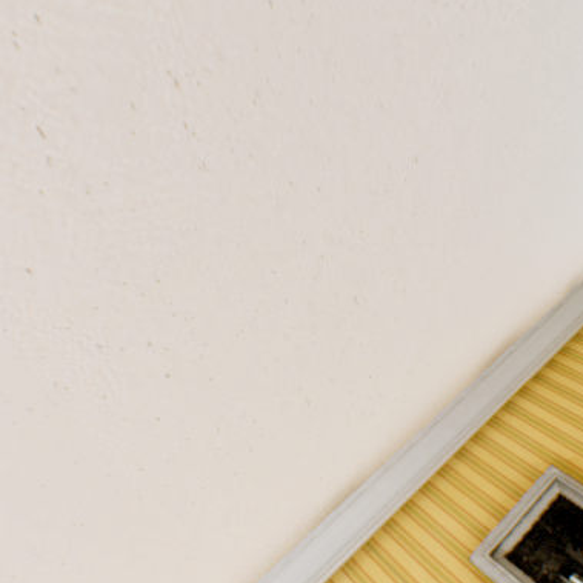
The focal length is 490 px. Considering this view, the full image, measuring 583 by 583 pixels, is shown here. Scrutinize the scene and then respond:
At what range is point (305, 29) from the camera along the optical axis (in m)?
1.60

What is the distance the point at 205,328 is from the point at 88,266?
18.0 inches

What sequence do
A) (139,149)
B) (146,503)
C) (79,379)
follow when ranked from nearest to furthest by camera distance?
(139,149), (79,379), (146,503)

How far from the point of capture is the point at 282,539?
8.40 feet

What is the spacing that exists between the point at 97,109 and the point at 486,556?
2.57 m

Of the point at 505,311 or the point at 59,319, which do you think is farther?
the point at 505,311

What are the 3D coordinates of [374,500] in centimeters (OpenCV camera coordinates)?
(50, 124, 277)

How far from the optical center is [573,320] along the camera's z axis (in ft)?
11.3

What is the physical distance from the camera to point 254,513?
91.8 inches

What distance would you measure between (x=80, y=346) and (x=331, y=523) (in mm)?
1849

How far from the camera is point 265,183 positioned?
5.61 feet

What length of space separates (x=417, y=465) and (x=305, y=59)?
2.31m

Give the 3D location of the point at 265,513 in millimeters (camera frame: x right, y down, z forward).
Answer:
(-127, 1116, 2382)

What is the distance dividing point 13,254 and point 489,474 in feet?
8.69

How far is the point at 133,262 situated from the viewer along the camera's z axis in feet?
5.05

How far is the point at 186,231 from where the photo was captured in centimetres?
160

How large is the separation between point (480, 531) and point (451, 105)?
85.5 inches

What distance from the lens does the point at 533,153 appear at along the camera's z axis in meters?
2.61

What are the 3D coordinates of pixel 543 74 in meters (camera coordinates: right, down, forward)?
(1.23, -1.04, 2.41)

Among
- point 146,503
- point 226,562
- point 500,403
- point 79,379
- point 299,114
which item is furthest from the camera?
point 500,403

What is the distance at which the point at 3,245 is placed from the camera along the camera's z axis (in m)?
1.33

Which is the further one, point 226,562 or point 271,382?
point 226,562
